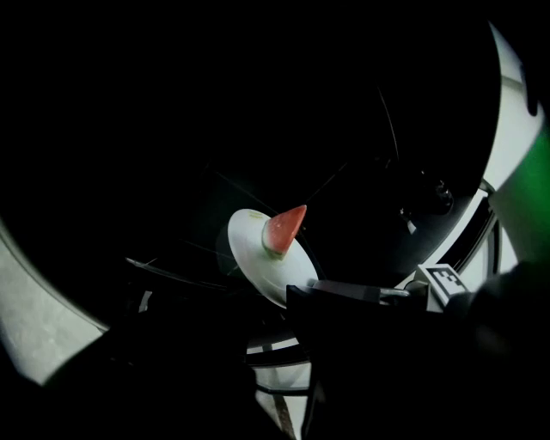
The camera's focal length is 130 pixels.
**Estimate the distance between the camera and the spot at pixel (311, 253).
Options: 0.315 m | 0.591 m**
0.315 m

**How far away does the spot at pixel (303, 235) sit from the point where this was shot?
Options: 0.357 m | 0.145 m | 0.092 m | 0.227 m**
0.357 m

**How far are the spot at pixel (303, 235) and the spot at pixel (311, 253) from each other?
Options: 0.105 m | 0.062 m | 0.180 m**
0.062 m

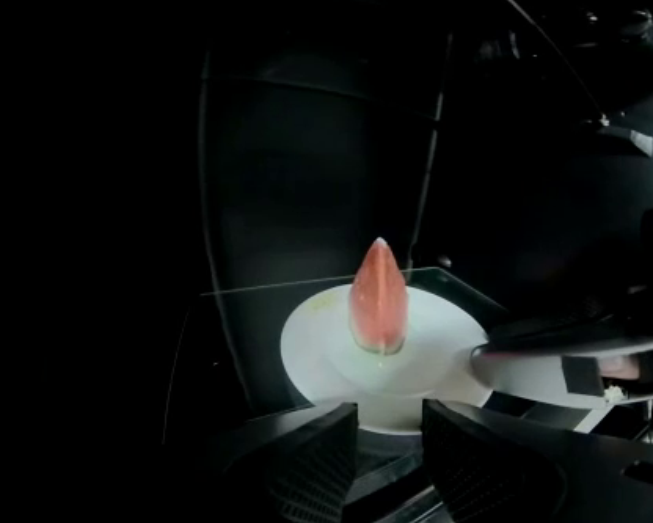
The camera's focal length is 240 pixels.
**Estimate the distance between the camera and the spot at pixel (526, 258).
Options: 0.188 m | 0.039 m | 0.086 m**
0.188 m

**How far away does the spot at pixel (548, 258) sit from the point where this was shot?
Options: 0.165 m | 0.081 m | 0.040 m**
0.165 m

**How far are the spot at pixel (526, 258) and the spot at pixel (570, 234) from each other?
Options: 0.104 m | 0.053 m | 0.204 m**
0.053 m

